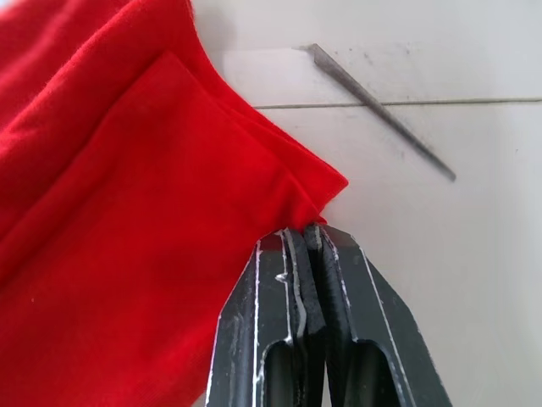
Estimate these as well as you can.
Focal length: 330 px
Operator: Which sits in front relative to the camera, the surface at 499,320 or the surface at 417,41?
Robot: The surface at 499,320 is in front.
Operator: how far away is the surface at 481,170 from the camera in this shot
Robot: Roughly 4.5 inches.
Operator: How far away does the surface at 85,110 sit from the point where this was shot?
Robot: About 3.8 inches.
